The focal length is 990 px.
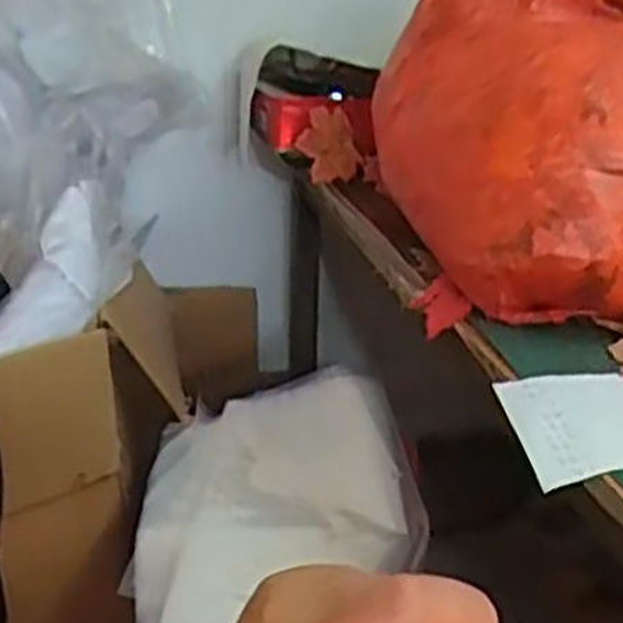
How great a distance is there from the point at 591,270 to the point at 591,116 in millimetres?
132

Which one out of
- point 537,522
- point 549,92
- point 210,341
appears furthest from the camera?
point 537,522

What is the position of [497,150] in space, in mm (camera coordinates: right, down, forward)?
(164, -141, 880)

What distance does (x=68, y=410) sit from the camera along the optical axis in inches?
42.57

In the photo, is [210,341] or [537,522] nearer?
[210,341]

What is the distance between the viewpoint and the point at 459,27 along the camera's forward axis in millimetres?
1028

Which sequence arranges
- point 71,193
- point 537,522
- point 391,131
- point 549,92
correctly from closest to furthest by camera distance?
point 549,92, point 391,131, point 71,193, point 537,522

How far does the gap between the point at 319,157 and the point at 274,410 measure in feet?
1.08

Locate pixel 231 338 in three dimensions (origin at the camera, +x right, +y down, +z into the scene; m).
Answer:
(-0.130, 0.045, 1.639)

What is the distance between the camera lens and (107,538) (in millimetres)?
1145

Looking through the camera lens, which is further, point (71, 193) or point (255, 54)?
point (255, 54)

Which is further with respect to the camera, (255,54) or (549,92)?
(255,54)

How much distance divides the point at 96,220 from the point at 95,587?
0.42 meters

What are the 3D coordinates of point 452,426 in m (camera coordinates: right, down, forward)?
(0.269, 0.218, 1.874)

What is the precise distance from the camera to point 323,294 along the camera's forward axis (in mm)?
1742

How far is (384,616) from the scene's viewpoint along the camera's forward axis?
28.0 centimetres

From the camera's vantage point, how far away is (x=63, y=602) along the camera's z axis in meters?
1.12

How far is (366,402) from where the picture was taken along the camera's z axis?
1166 mm

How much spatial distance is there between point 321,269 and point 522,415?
952 millimetres

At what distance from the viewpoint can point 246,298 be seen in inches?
61.86

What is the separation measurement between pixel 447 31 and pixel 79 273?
1.547 ft

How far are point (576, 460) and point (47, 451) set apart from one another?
60.3cm

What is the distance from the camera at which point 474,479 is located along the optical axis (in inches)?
74.52
